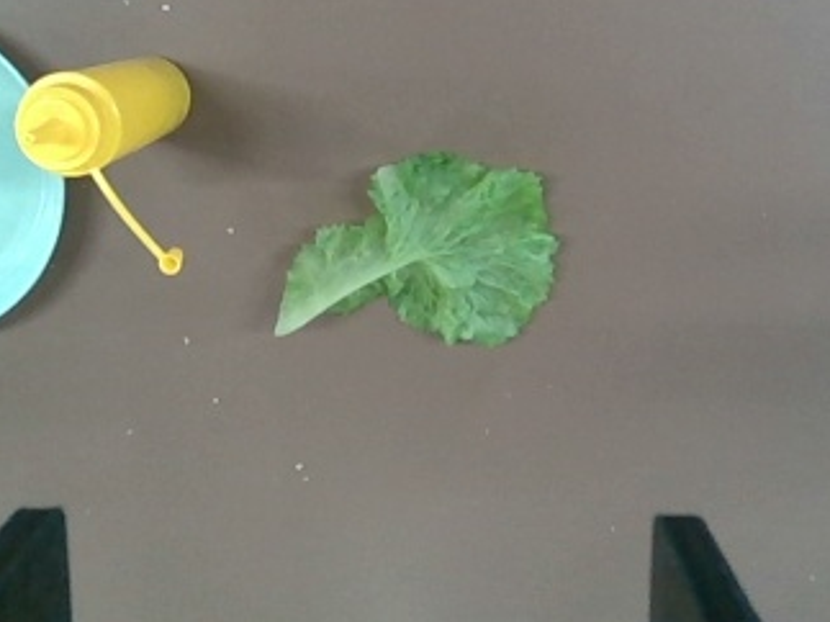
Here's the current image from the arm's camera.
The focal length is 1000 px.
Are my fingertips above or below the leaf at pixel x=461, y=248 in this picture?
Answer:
below
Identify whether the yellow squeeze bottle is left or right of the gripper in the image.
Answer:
left
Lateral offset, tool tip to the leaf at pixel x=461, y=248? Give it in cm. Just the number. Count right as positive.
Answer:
+2.9
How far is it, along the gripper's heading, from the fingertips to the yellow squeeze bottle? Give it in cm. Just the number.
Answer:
28.1
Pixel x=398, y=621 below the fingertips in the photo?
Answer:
yes
